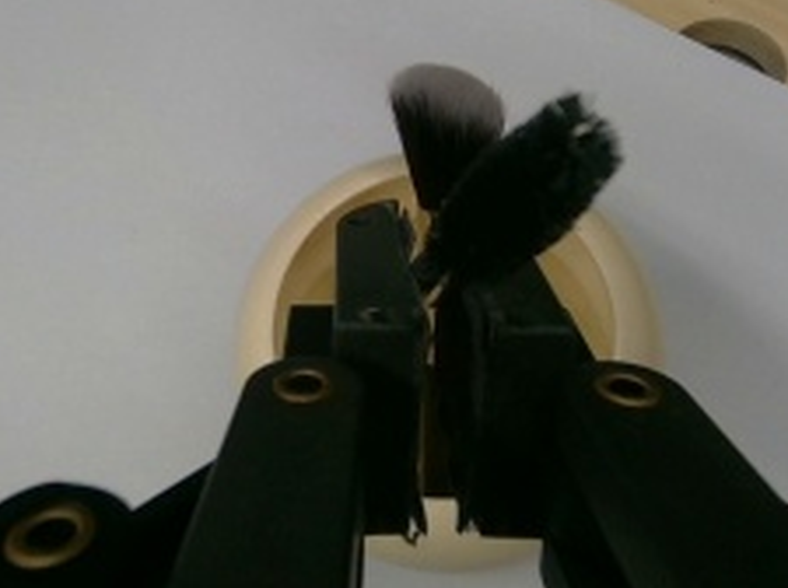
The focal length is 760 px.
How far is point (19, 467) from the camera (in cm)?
27.5
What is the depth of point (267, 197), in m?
0.305
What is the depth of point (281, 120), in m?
0.319
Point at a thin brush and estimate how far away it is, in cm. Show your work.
Location: (450, 106)
Edge pixels: (405, 143), (503, 117)
Apparent size = √((503 − 405)² + (143 − 117)²) = 101 px
Physical size ≈ 2.3 cm
Distance from the camera = focal length × physical size ÷ apparent size = 760 × 2.3 ÷ 101 = 17.3 cm
